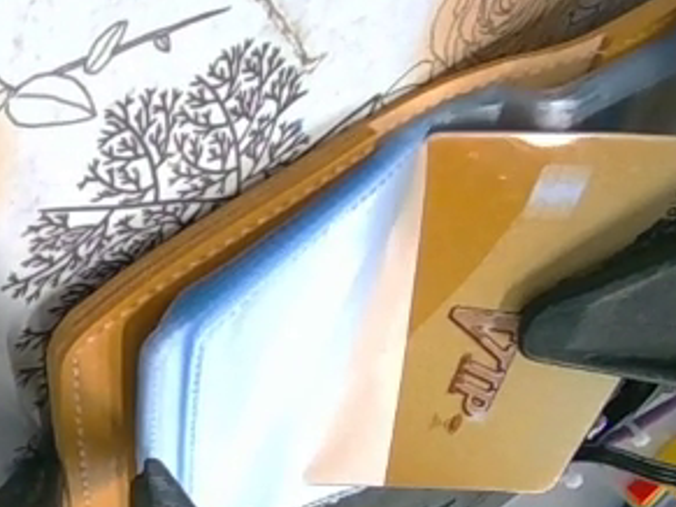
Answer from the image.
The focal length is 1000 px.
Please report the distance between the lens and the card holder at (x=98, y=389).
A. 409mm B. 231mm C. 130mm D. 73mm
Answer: C
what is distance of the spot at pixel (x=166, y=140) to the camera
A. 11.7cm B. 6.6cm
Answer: A
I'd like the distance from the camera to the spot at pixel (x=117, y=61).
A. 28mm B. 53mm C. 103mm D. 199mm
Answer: C
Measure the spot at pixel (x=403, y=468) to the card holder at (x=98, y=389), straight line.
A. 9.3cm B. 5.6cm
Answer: A
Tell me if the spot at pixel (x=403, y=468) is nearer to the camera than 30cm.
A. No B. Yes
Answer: B
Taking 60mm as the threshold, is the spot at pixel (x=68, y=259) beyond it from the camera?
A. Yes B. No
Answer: A
